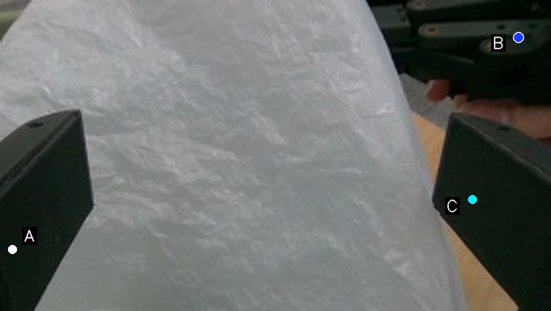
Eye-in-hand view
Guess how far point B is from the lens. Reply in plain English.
The depth is 14.8 cm.
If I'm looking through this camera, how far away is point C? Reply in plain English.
I'd say 9.2 cm.
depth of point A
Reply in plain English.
The camera is 6.3 cm from point A.
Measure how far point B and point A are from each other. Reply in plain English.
Somewhere around 15.9 cm.
